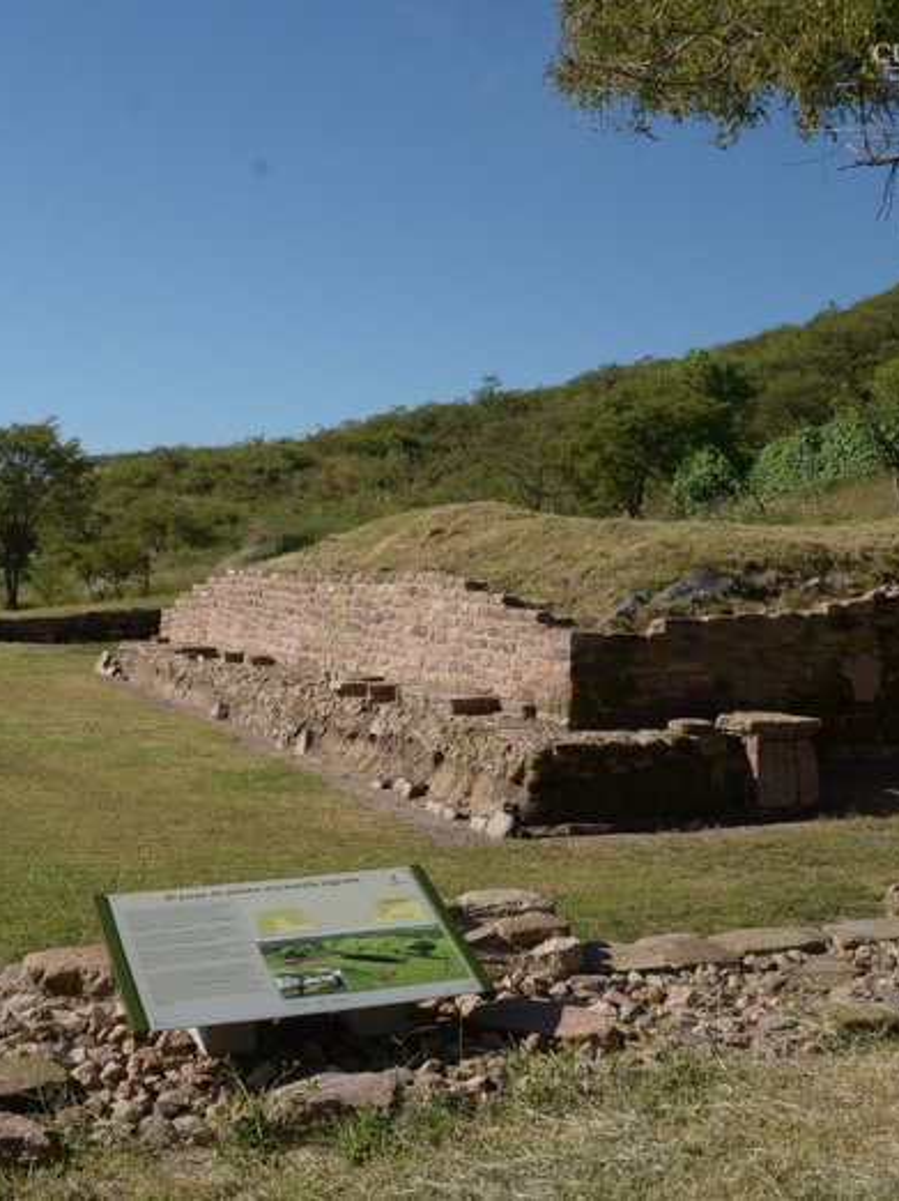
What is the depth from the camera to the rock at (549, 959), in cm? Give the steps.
Edge pixels: (523, 959), (584, 959)
Real size across the view ~ 25.0 cm
Size in pixels = 584 - 523 = 61 px
Focal length ~ 1330 px
Depth = focal length * real size / size in pixels = 1330 * 25.0 / 61 = 545.1 cm
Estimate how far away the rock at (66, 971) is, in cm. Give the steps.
Edge pixels: (21, 973), (111, 970)
Real size across the view ~ 34.8 cm
Size in pixels = sqrt((111 - 21)**2 + (973 - 970)**2) = 90 px
Depth = focal length * real size / size in pixels = 1330 * 34.8 / 90 = 514.3 cm
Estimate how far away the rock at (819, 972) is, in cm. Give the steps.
Edge pixels: (789, 974), (858, 973)
Real size across the view ~ 28.1 cm
Size in pixels = sqrt((858 - 789)**2 + (974 - 973)**2) = 69 px
Depth = focal length * real size / size in pixels = 1330 * 28.1 / 69 = 541.6 cm
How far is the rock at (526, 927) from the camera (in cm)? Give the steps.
Edge pixels: (497, 936), (568, 921)
Real size across the view ~ 32.4 cm
Size in pixels = sqrt((568 - 497)**2 + (936 - 921)**2) = 73 px
Depth = focal length * real size / size in pixels = 1330 * 32.4 / 73 = 590.3 cm
